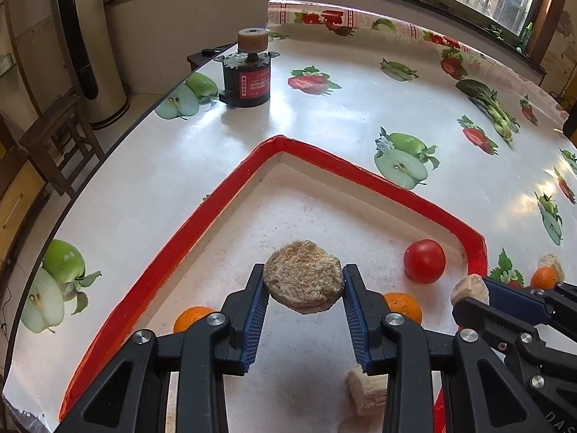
Is the tan round chunk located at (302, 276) narrow enough to be grasped by fingers that can open only to 60 millimetres? (Y/N)
Y.
To end up at the tomato located at (425, 256), should the tan round chunk be nudged left or right?
Right.
When the tan round chunk is the comparison point, does the tomato located at (425, 256) sit closer to the camera or farther from it?
Farther.
